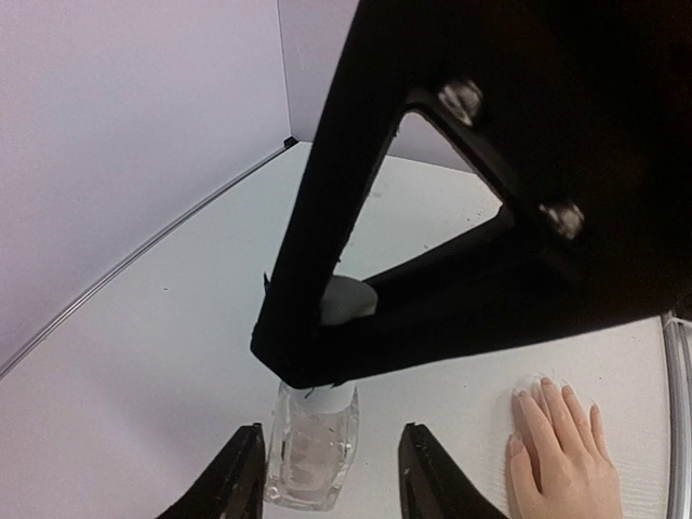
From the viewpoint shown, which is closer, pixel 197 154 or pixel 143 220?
pixel 143 220

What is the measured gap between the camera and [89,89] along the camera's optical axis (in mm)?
392

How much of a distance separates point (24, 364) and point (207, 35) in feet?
1.922

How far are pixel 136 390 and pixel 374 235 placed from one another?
36.0 cm

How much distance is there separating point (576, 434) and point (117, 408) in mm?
423

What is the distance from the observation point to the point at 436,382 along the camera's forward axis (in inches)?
12.60

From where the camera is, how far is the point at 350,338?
0.222 ft

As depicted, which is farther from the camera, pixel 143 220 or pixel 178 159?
pixel 178 159

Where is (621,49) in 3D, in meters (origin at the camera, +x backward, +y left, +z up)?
(-0.028, -0.032, 0.023)

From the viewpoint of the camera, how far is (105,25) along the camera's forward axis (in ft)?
1.237

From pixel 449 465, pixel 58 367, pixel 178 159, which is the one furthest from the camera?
pixel 178 159

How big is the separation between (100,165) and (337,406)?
522 mm

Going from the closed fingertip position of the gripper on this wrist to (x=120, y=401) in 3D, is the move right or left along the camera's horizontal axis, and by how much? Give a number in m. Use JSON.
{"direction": "left", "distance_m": 0.222}

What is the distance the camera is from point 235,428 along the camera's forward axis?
29.4 centimetres

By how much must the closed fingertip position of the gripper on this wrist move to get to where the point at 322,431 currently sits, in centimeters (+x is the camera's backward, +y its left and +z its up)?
(0.6, 0.4, 0.6)

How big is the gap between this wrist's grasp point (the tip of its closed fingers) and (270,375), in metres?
0.261

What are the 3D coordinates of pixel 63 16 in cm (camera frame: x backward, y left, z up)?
(-31.8, 35.6, 30.7)

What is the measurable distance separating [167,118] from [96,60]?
158 mm

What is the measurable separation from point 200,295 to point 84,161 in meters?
0.257

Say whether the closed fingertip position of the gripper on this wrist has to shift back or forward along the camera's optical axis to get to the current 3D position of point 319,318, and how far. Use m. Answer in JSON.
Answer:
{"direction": "back", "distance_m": 0.024}

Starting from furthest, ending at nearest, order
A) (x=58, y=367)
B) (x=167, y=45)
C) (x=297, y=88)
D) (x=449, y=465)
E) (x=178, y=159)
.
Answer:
1. (x=297, y=88)
2. (x=178, y=159)
3. (x=167, y=45)
4. (x=58, y=367)
5. (x=449, y=465)

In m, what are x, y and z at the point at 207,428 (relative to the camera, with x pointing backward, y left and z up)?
(-0.293, 0.117, -0.159)

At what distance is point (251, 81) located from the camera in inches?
26.29

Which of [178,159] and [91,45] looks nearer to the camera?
[91,45]

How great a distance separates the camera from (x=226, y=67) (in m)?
0.600

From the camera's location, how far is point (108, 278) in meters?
0.469

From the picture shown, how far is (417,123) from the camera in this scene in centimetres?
66.2
